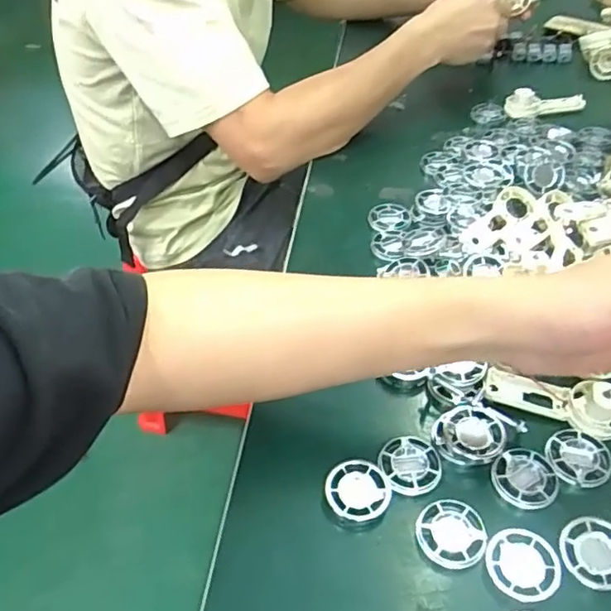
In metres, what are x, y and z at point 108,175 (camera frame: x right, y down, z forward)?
(-0.282, -0.187, 0.865)

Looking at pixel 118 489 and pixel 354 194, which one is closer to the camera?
pixel 354 194

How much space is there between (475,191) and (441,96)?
0.270 metres

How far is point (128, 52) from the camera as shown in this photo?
0.649m

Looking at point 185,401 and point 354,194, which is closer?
point 185,401

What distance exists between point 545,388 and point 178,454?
3.278 ft

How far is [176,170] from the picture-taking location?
2.751 ft

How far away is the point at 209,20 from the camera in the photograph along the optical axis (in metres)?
0.597

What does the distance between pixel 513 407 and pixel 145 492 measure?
98.2cm

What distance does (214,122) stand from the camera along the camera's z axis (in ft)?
2.064

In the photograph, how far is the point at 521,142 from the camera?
2.144 ft

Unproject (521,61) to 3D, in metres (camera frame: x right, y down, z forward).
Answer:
(0.295, -0.333, 0.821)

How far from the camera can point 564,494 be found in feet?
1.255

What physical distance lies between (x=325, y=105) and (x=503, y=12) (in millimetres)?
258

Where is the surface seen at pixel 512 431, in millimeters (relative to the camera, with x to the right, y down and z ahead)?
(138, 85, 403)

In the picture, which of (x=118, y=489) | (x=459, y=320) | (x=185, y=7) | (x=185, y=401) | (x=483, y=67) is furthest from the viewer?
(x=118, y=489)

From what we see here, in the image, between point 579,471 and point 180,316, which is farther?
point 579,471

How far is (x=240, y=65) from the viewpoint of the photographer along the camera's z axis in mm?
610

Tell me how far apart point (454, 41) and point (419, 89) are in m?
0.112

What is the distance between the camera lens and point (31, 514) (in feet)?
3.961

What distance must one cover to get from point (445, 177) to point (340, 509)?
1.190 feet

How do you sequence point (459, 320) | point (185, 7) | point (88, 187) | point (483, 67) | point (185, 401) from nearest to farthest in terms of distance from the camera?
1. point (459, 320)
2. point (185, 401)
3. point (185, 7)
4. point (483, 67)
5. point (88, 187)

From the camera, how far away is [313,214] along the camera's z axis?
610 mm
